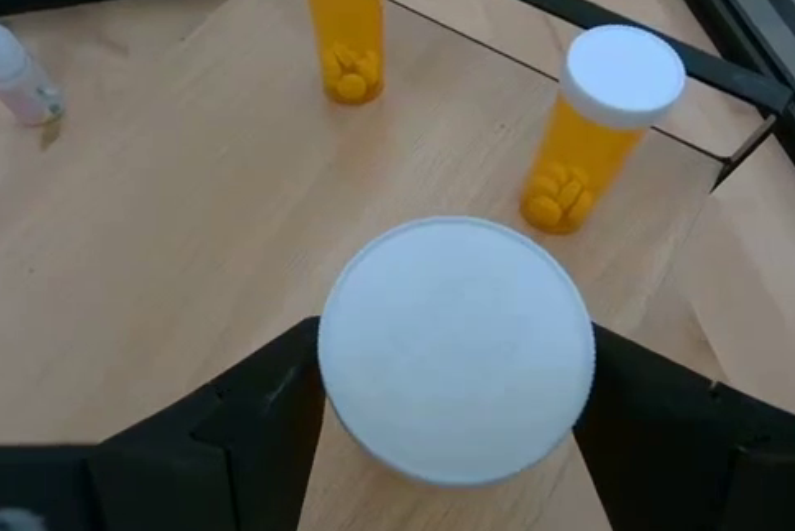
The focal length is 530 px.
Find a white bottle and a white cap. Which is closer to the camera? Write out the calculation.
White bottle: pixel (0, 61), depth ≈ 33.2 cm
White cap: pixel (457, 341), depth ≈ 8.2 cm
Comparison: 8.2 < 33.2
Answer: white cap
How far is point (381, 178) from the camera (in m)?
0.177
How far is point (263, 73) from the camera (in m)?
0.199
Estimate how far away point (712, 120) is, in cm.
36.5
